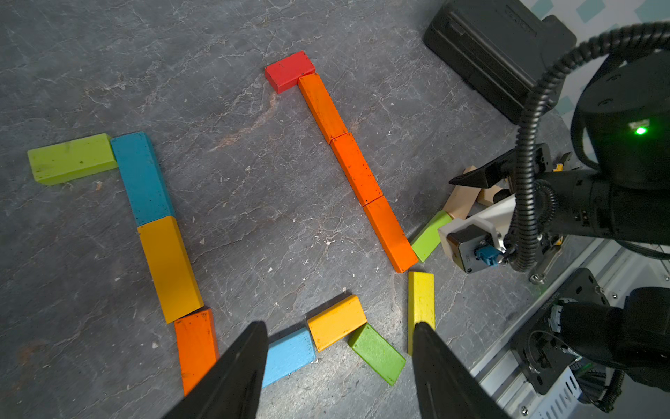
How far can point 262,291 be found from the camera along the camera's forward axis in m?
0.25

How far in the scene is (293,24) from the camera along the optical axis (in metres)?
0.34

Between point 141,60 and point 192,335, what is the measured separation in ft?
0.96

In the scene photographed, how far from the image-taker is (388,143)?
13.23 inches

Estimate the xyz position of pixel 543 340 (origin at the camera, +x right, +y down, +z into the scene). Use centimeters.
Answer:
(27.6, 17.2, 31.2)

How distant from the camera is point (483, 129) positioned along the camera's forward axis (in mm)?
393

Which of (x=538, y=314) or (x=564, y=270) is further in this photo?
(x=564, y=270)

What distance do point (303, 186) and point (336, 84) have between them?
154mm

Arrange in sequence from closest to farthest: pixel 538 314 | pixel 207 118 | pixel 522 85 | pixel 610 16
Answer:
pixel 207 118 → pixel 538 314 → pixel 522 85 → pixel 610 16

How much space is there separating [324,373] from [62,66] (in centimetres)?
41.3

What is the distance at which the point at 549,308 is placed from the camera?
0.33 meters

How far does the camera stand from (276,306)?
0.25m

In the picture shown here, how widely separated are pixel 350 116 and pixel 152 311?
30.7 cm

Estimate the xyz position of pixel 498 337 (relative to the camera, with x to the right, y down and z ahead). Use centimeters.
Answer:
(21.5, 16.8, 31.2)

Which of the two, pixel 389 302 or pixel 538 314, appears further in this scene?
pixel 538 314

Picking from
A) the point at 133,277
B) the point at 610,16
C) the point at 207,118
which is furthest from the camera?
the point at 610,16

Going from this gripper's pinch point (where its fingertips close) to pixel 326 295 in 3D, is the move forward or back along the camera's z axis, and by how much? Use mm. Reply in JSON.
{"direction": "forward", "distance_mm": 171}

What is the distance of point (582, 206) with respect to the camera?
20.6 cm

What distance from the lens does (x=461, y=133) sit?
0.38 meters

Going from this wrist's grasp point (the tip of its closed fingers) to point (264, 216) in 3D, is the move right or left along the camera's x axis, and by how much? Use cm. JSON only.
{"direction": "left", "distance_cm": 8.4}

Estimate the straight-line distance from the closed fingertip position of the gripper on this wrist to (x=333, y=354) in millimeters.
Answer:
189

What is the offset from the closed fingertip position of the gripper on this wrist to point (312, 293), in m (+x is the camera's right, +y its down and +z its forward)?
(-0.028, 0.044, 0.168)

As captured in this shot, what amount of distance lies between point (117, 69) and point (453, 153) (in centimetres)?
44.6

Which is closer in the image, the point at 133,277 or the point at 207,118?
the point at 133,277

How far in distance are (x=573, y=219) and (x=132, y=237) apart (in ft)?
1.38

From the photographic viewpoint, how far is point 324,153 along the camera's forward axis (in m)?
0.31

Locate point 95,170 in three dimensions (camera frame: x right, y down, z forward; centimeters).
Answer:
(-23.9, -3.0, 23.1)
